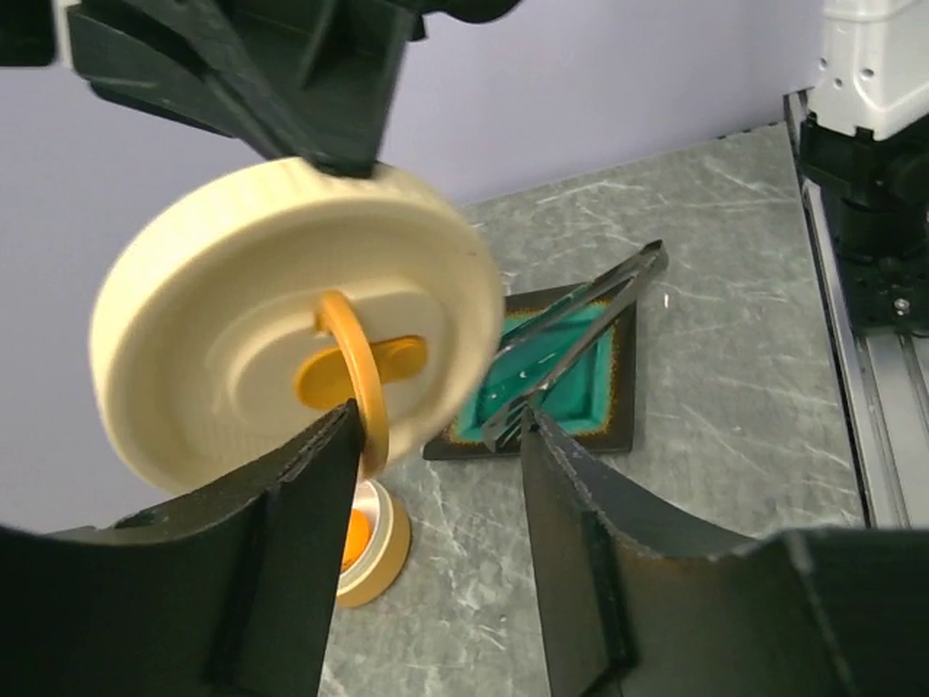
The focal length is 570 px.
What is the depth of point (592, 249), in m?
0.686
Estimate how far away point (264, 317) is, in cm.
14.1
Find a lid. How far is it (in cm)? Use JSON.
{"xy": [285, 267], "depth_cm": 13.5}
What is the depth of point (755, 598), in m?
0.039
